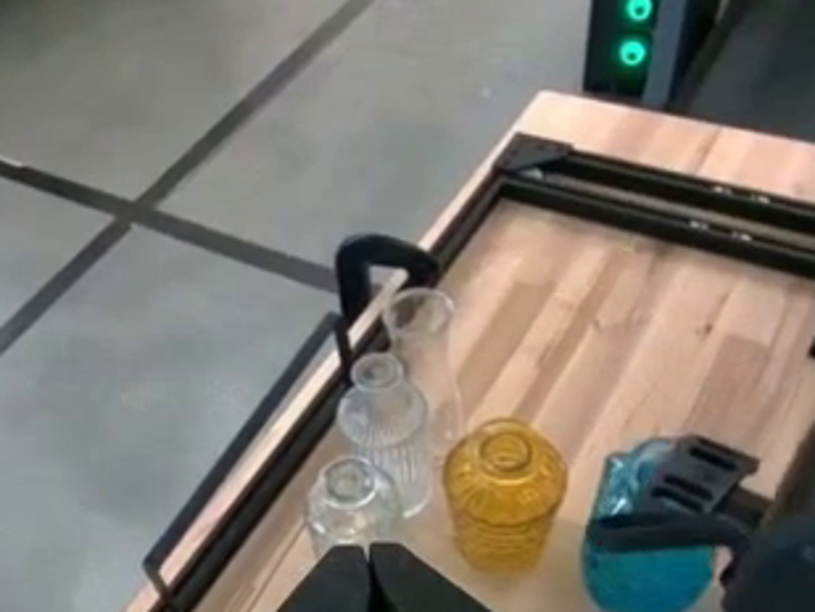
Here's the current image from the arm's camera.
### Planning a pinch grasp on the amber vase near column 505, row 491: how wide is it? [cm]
~6.8 centimeters

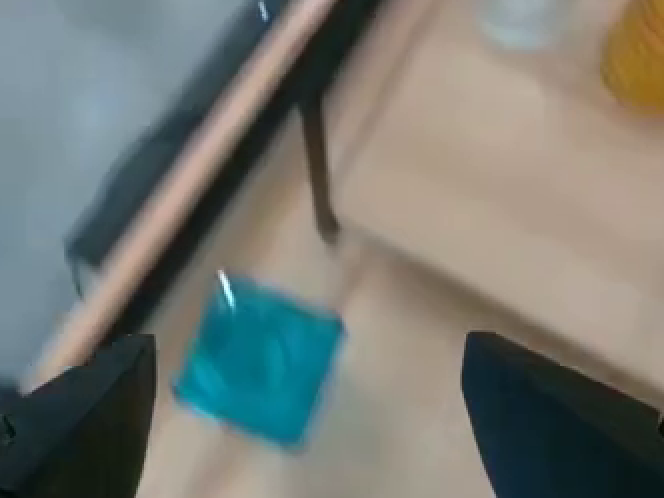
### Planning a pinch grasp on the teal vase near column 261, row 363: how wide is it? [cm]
~6.5 centimeters

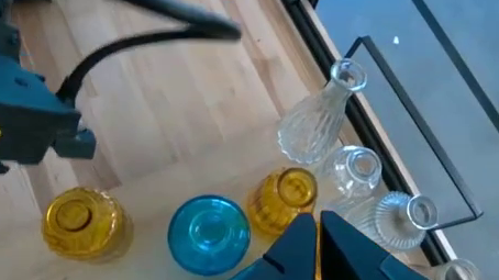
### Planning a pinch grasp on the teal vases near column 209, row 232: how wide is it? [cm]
~6.9 centimeters

